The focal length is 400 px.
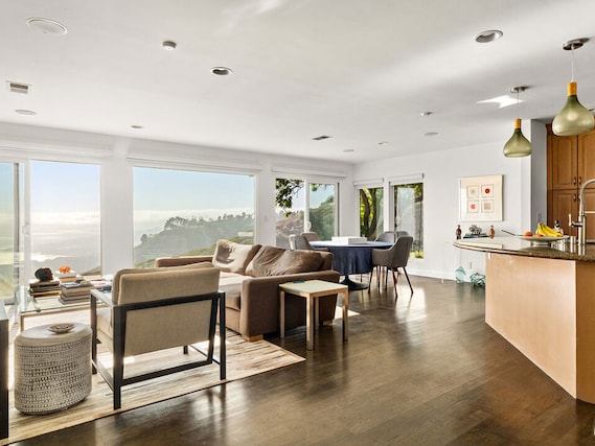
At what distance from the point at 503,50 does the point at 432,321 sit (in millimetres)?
2785

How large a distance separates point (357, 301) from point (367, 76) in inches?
120

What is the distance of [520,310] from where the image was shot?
3326 millimetres

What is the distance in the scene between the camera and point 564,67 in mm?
3358

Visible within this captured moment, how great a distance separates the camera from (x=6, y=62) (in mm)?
3404

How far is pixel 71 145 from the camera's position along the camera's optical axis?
593 cm

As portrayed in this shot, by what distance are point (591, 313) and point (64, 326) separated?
3.31 metres

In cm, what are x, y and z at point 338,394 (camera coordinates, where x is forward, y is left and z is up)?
(262, -27, -112)

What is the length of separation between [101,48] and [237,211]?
4.79 metres

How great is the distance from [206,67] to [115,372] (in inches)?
97.8

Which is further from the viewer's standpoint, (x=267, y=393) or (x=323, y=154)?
(x=323, y=154)

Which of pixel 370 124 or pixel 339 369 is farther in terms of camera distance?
pixel 370 124

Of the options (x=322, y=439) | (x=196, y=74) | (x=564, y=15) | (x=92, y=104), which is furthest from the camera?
(x=92, y=104)

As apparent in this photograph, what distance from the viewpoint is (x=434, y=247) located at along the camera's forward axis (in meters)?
7.72

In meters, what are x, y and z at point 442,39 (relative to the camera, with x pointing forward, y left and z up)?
(2.86, -1.05, 1.33)

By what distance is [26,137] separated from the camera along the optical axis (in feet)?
18.5

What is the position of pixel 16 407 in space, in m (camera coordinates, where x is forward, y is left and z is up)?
(2.41, 1.65, -1.09)

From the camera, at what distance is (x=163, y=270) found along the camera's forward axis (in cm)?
268

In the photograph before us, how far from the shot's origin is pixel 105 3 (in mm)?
2454

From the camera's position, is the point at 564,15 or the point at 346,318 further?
the point at 346,318

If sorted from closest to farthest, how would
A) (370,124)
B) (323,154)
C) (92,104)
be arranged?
1. (92,104)
2. (370,124)
3. (323,154)

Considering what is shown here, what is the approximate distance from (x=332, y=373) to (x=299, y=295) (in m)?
0.87

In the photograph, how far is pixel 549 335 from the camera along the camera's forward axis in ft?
9.28
